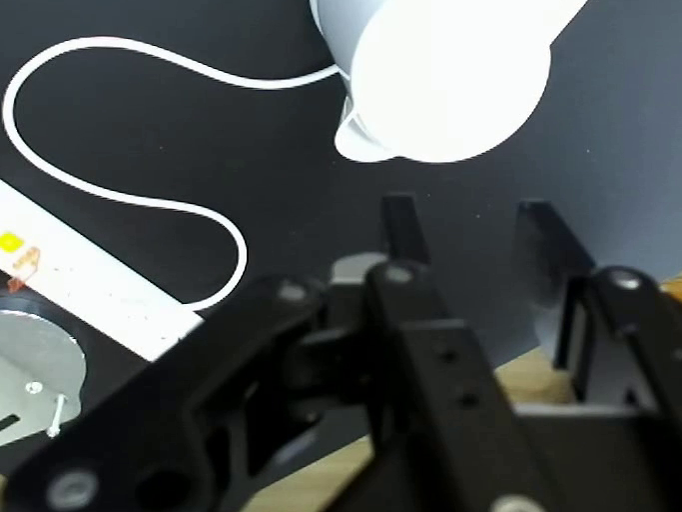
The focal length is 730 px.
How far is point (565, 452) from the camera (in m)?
0.089
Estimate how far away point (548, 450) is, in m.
0.090
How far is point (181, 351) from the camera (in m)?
0.105
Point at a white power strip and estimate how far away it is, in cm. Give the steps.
Pixel: (9, 230)
Edges: (57, 304), (96, 245)
Size in the image = √((96 − 57)² + (304 − 245)²) = 71 px
Actual size ≈ 6.1 cm
Depth = focal length × actual size ÷ size in the image = 730 × 6.1 ÷ 71 = 62.7 cm
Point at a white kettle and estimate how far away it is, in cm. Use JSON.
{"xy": [439, 28], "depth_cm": 42.3}
